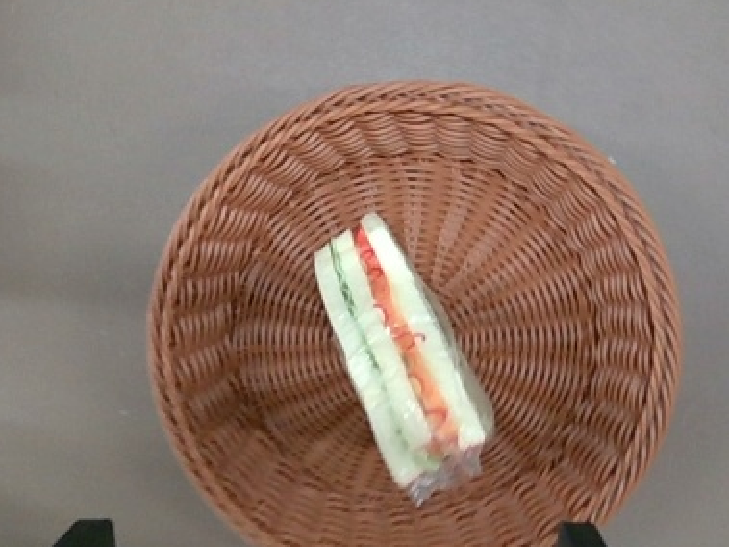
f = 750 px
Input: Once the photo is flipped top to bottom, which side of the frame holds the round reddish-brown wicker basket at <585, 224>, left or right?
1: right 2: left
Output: 1
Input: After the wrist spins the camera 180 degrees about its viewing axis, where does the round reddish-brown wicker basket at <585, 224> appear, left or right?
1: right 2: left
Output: 2
